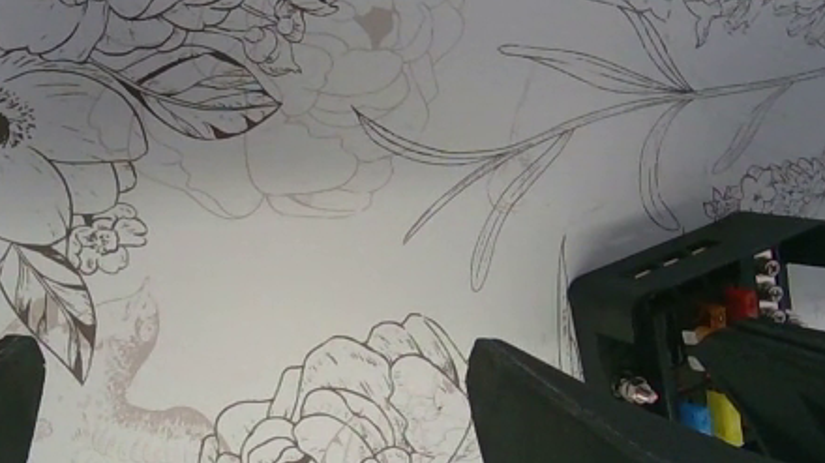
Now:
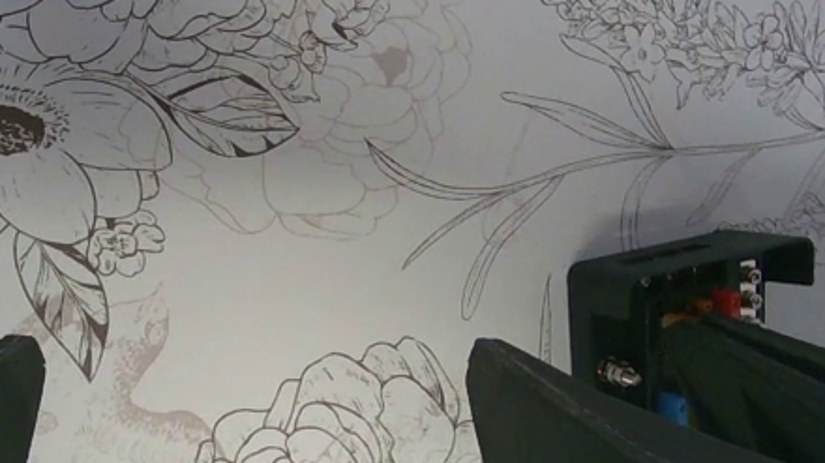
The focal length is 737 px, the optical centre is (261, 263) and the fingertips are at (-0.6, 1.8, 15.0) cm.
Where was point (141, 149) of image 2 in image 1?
[114, 139]
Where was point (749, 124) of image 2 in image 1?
[778, 57]
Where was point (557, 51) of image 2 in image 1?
out of view
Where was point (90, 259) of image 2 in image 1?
[71, 259]
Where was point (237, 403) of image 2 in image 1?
[238, 395]
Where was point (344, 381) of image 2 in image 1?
[349, 364]
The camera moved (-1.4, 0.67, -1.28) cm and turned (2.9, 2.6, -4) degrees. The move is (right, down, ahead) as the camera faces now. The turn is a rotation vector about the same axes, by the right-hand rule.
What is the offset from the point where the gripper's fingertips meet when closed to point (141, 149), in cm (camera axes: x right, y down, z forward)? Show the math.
In image 1: (114, 139)
Lens distortion: small
Corrected for the turn = (114, 139) rotated by (-2.9, -2.6, 4) degrees = (88, 165)
Parallax in x = 88 − 141 = -53 px
Pixels from centre = 88 − 261 = -173 px
Depth = (focal length × move right − pixels from centre × move ahead) / parallax = (737 × (-1.4) − (-173) × (-1.28)) / (-53) = (-1031.8 − 221.44) / (-53) = -1253.24 / (-53) = 23.6 cm
Right of the camera = (x − centre x) × depth / focal length = (141 − 261) × 23.6 / 737 = -3.8 cm
Down from the camera = (y − centre y) × depth / focal length = (149 − 263) × 23.6 / 737 = -3.7 cm
From the fingertips = (right, down, depth) − fingertips = (-3.8, -3.7, 23.6) − (-0.6, 1.8, 15.0) = (-3.2, -5.5, 8.6) cm
Between the fingers? no
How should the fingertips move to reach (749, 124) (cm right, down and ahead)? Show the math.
In image 1: (778, 57)
Lens distortion: small
Corrected for the turn = (778, 57) rotated by (-2.9, -2.6, 4) degrees = (735, 136)
Parallax in x = 735 − 749 = -14 px
Pixels from centre = 735 − 261 = 474 px
Depth = (focal length × move right − pixels from centre × move ahead) / parallax = (737 × (-1.4) − 474 × (-1.28)) / (-14) = (-1031.8 − (-606.72)) / (-14) = -425.08 / (-14) = 30.4 cm
Right of the camera ≈ 20.4 cm
Down from the camera ≈ -5.8 cm
From the fingertips = (right, down, depth) − fingertips = (20.4, -5.8, 30.4) − (-0.6, 1.8, 15.0) = (21.0, -7.6, 15.4) cm
Between the fingers? no
